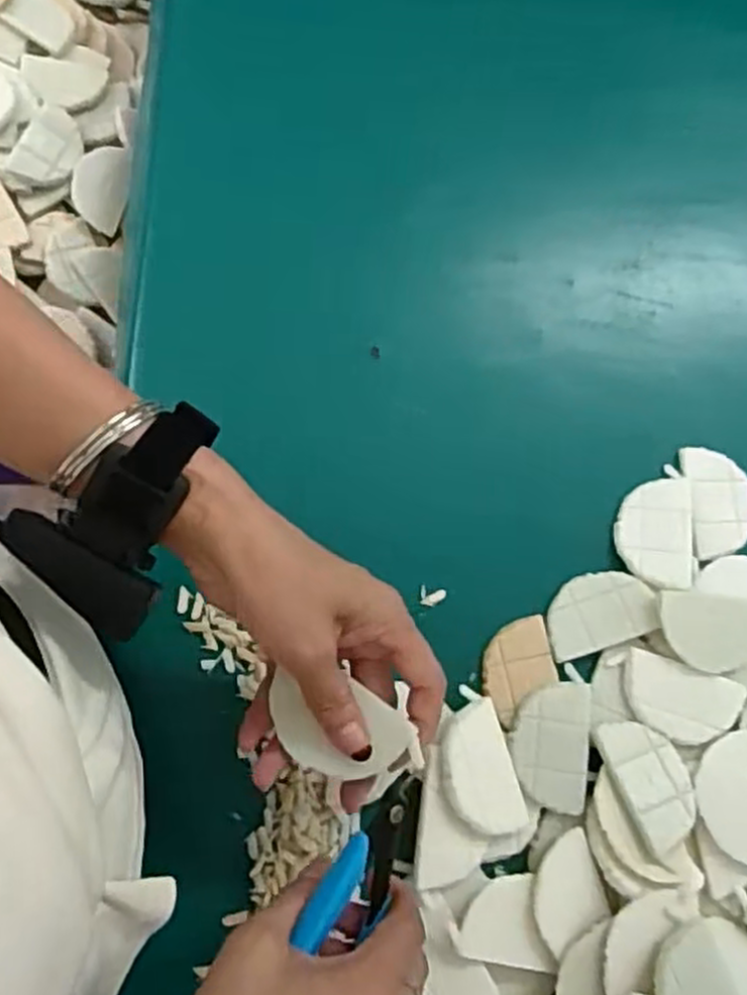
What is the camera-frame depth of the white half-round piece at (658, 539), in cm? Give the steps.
Edge pixels: (661, 478), (661, 589)
Real size across the view ~ 6.6 cm
Size in the image = 589 - 478 = 111 px
Focal length ~ 790 px
Distance = focal length * real size / size in the image = 790 * 6.6 / 111 = 47.0 cm
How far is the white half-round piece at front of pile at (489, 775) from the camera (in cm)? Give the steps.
Edge pixels: (464, 706), (506, 836)
Real size across the view ~ 7.3 cm
Size in the image = sqrt((506 - 464)**2 + (836 - 706)**2) = 137 px
Distance = focal length * real size / size in the image = 790 * 7.3 / 137 = 42.1 cm
